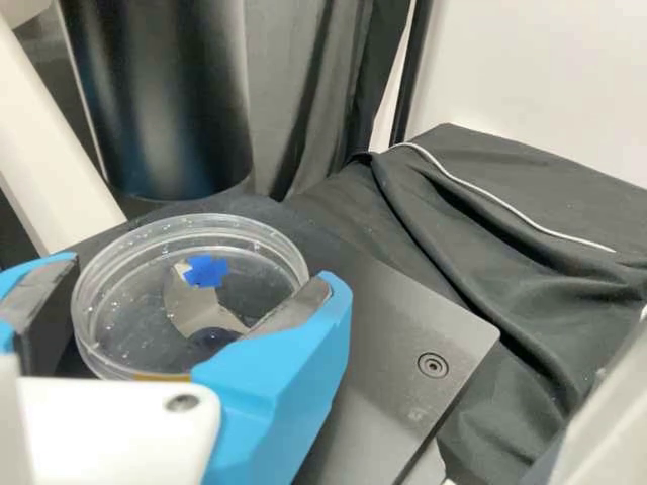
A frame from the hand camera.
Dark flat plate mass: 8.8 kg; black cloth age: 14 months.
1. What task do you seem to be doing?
Handling a petri dish
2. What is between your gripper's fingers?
A clear round petri dish
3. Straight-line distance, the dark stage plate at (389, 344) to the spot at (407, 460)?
Just about 4.2 centimetres.
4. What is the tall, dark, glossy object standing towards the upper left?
It is a black cylinder.
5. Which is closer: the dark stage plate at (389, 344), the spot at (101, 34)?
Pretty sure it's the spot at (101, 34).
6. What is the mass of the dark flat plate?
The dark flat plate has a mass of 8.8 kg.
